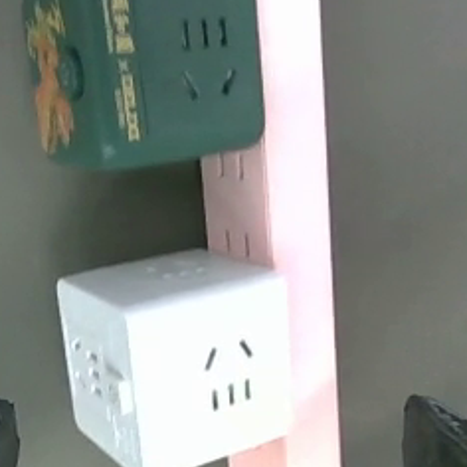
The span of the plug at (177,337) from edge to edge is eighty-one millimetres.
